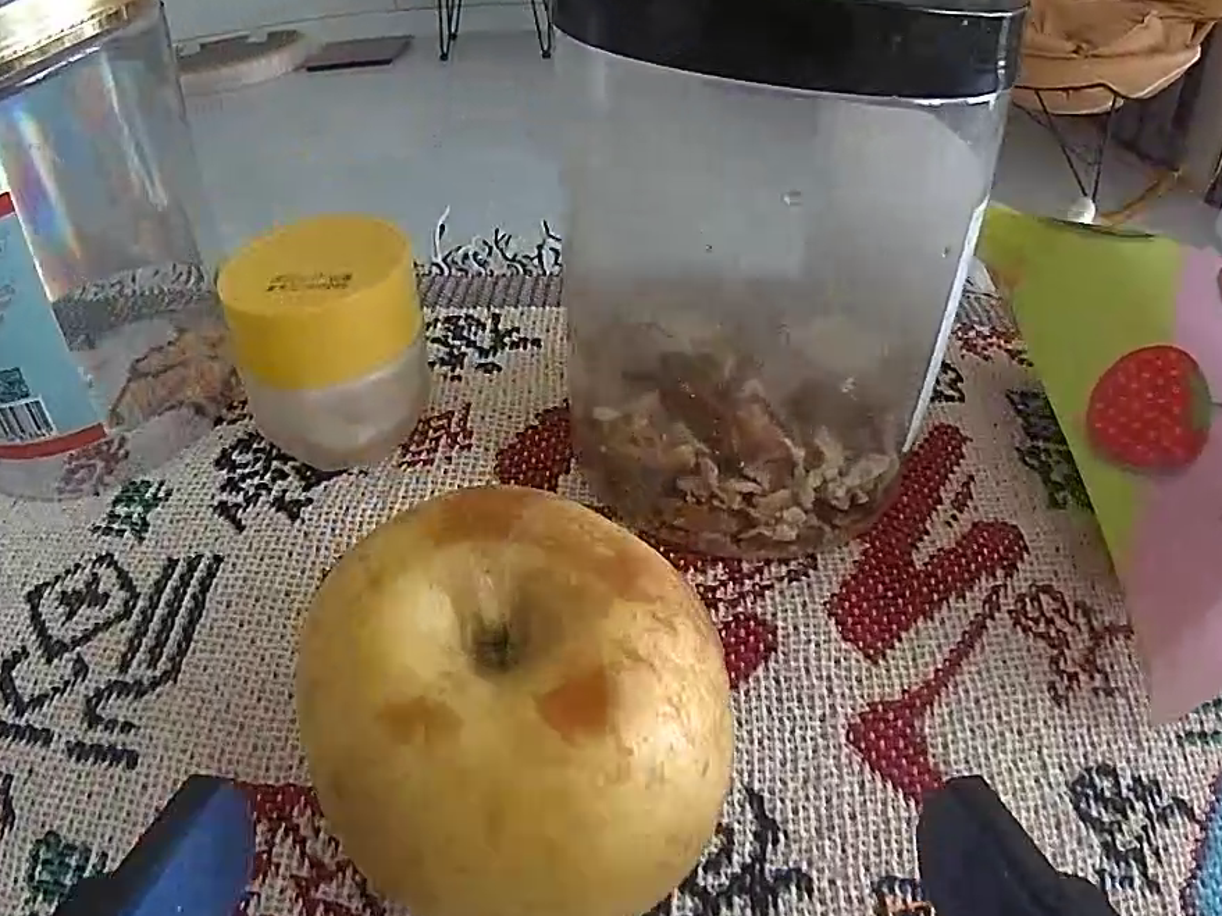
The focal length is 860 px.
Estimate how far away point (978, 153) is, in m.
0.123
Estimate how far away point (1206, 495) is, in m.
0.136
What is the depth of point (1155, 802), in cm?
13.6
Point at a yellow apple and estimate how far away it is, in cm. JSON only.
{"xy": [509, 677], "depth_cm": 10.4}
